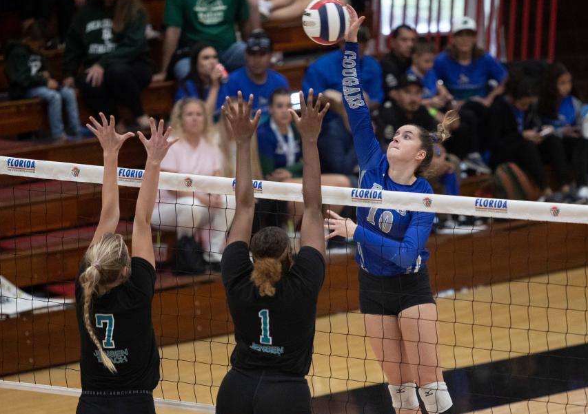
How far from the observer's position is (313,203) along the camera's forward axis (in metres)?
9.01

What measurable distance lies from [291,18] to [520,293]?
5317 millimetres

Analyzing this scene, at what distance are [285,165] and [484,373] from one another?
3914 millimetres

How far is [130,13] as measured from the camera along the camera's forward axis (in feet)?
64.9

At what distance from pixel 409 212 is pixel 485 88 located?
1178 centimetres

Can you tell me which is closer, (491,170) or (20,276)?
(20,276)

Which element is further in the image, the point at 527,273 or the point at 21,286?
the point at 527,273

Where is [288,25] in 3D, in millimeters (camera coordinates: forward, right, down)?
(23945, -67, -2195)

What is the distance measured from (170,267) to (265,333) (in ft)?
31.8

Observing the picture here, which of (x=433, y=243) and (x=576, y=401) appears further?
(x=433, y=243)

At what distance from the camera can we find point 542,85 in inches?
901

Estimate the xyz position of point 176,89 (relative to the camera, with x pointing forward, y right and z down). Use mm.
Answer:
(20998, -1251, -1251)

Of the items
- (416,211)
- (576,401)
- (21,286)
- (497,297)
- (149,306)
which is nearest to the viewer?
(149,306)

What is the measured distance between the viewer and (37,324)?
16.6 meters

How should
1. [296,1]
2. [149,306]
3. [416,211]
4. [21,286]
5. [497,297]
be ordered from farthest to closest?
[296,1] → [497,297] → [21,286] → [416,211] → [149,306]

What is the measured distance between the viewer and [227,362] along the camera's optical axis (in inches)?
659

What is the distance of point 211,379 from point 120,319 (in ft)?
22.1

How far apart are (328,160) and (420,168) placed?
24.2 feet

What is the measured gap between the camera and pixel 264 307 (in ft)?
28.0

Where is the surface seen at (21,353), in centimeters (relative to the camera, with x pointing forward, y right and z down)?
(1652, -227, 122)

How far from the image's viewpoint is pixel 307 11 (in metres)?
13.7

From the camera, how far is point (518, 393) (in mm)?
14862

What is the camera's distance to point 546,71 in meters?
22.9
